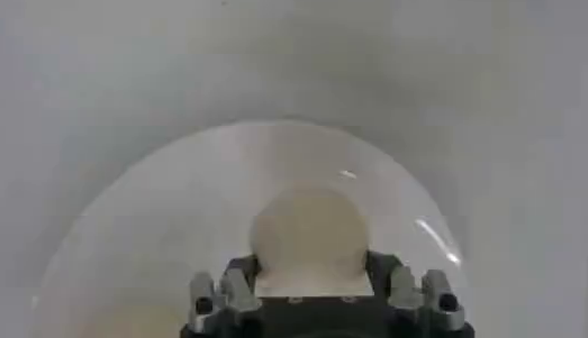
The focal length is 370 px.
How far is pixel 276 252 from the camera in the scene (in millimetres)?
186

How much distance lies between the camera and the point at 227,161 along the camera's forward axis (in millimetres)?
263

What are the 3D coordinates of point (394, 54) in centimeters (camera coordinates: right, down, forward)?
(8.2, -9.3, 30.5)

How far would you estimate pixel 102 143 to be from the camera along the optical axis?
0.820 feet

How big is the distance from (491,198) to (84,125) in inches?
12.84

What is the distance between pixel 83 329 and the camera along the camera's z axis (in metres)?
0.24

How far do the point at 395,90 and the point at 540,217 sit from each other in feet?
0.59

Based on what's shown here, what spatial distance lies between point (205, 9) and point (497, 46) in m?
0.25

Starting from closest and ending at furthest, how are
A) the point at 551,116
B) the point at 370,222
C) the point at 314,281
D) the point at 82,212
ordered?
the point at 314,281
the point at 82,212
the point at 370,222
the point at 551,116

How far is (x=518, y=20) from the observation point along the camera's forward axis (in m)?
0.34

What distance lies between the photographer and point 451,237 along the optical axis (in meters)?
0.31

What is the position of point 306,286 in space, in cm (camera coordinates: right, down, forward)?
(0.6, 5.8, 18.3)

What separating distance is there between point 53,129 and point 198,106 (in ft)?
0.31

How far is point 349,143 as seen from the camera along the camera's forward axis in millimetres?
282

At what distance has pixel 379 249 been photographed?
28.9 centimetres

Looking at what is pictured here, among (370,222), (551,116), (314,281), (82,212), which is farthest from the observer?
(551,116)

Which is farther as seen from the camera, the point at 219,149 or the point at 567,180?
the point at 567,180

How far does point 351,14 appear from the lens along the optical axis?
0.974 feet

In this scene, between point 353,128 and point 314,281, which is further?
point 353,128

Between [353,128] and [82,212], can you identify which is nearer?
[82,212]

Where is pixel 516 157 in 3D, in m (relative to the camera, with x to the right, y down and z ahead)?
(0.200, -0.010, 0.330)

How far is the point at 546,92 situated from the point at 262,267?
1.039 ft

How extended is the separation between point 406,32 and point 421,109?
0.07 m
